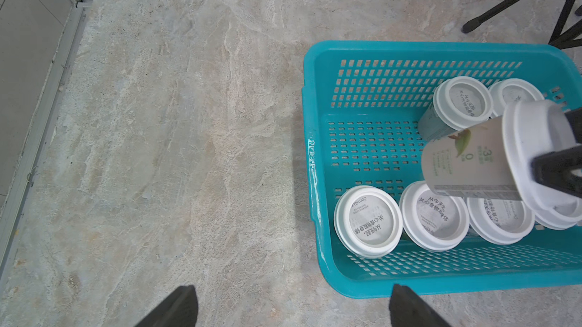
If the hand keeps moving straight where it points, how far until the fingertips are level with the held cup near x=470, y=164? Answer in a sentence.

The approach depth from the fingertips to the held cup near x=470, y=164 is about 10.0 cm.

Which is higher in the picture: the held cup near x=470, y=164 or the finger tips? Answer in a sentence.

The held cup near x=470, y=164 is higher in the picture.

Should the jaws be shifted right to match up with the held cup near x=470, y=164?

Yep

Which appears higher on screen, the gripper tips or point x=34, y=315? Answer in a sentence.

The gripper tips are higher in the picture.

